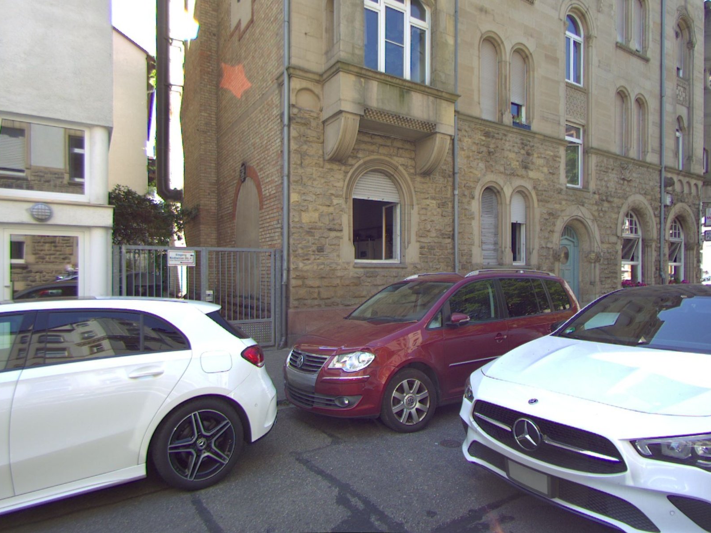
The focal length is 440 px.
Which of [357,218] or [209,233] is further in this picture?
[357,218]

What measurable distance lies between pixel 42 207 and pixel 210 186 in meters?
6.96

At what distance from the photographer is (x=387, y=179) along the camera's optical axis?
33.6 ft

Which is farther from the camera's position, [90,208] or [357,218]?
[357,218]

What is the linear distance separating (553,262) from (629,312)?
30.9 feet

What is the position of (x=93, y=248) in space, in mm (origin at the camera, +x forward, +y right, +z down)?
(6901, -4151, -276)

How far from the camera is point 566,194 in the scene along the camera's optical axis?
1368 centimetres

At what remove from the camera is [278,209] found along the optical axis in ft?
29.8

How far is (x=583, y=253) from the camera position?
47.4 ft

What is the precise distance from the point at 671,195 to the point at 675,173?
0.87m

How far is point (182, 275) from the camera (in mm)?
14953

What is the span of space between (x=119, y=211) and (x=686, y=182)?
21.0 meters

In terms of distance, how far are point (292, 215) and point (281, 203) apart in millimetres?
307

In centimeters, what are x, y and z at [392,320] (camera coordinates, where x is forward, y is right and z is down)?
(460, 39, 54)

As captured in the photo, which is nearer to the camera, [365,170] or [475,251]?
[365,170]

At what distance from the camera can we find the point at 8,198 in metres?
6.30

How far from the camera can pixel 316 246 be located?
9038 mm

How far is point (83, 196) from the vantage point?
691cm

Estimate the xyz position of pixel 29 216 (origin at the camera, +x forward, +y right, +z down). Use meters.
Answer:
(6.41, -4.78, -0.70)

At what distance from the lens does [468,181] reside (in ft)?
37.4

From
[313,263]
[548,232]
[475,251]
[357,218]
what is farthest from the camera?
[357,218]

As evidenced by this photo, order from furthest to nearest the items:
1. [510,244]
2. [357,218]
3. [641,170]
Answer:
[641,170], [357,218], [510,244]

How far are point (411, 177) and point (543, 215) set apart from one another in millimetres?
5070
